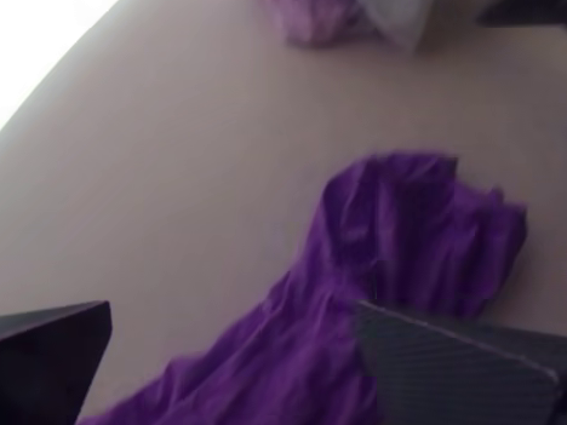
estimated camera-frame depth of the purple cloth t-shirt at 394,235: 30.7 cm
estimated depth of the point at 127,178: 39.6 cm
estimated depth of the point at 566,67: 44.5 cm
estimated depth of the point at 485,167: 39.4 cm
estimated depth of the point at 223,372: 29.8 cm
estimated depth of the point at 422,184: 34.2 cm
